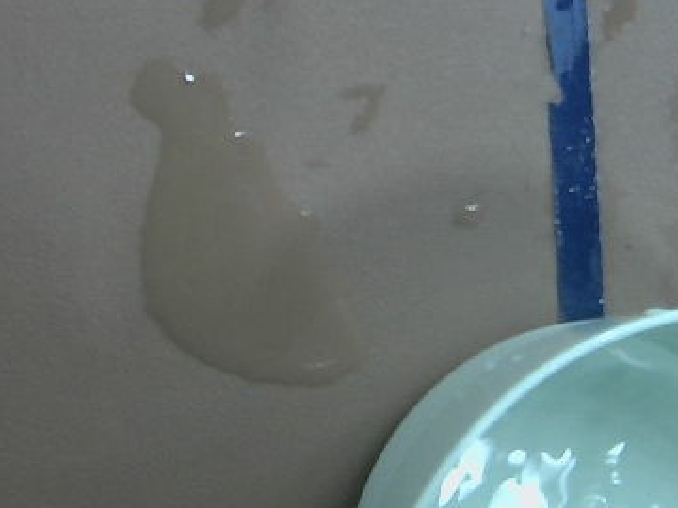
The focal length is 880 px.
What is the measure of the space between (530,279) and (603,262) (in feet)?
0.055

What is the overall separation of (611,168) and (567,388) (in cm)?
4.6

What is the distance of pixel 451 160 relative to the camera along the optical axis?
0.568 ft

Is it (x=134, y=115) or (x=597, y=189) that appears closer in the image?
(x=134, y=115)

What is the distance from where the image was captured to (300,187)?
166 mm

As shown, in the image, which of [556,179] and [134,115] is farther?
[556,179]

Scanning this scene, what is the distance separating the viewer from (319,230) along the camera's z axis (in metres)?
0.168

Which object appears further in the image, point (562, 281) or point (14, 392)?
point (562, 281)

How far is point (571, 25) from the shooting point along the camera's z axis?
6.96 inches

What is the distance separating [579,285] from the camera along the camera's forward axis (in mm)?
184

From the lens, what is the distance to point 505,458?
0.178m

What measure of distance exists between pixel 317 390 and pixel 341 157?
0.045 meters

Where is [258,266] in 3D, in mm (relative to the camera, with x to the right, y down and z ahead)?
(-15, 2, 165)

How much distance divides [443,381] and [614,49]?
0.076 metres

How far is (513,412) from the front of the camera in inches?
6.98

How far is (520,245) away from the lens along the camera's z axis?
17.9 cm

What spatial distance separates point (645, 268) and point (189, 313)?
0.313 feet

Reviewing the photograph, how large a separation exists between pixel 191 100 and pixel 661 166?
99mm

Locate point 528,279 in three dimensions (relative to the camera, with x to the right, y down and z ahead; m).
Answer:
(0.038, 0.005, 0.180)

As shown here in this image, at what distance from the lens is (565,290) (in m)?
0.183

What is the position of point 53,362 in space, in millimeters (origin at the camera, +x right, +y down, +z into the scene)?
(-51, 19, 157)
